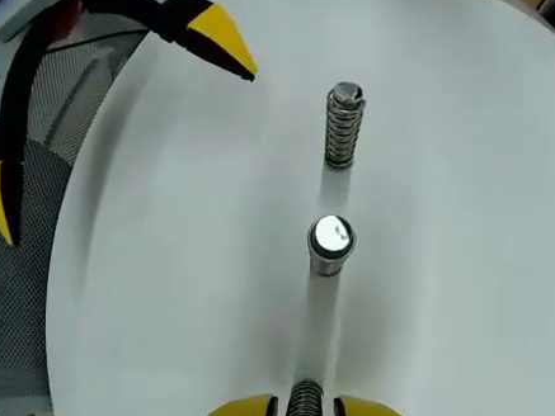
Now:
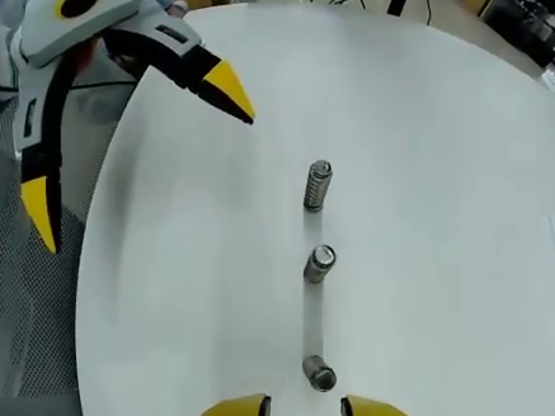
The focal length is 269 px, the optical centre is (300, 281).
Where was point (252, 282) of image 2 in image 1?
[234, 264]
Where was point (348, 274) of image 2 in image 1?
[380, 268]
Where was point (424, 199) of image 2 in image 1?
[496, 175]
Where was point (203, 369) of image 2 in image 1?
[163, 374]
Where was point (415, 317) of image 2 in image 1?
[467, 344]
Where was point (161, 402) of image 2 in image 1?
[118, 402]
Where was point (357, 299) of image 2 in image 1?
[388, 308]
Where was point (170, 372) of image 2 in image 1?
[127, 369]
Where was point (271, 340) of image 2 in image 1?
[251, 352]
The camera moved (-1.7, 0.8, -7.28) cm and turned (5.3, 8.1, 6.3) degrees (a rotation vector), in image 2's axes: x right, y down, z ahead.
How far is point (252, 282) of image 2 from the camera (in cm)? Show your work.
In image 1: (234, 264)
Lens distortion: small
Without the rotation = (234, 264) rotated by (-5.3, -8.1, -6.3) degrees = (192, 299)
Shift in x = 192 - 252 = -60 px
Pixels from centre = 192 - 300 = -108 px
Depth = (focal length · move right - pixels from centre · move ahead) / shift = (269 · (-1.7) - (-108) · (-7.28)) / (-60) = (-457.3 - 786.24) / (-60) = -1243.54 / (-60) = 20.7 cm
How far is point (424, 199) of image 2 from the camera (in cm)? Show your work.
In image 1: (496, 175)
Lens distortion: too large to triangulate
Estimated depth ≈ 23.1 cm
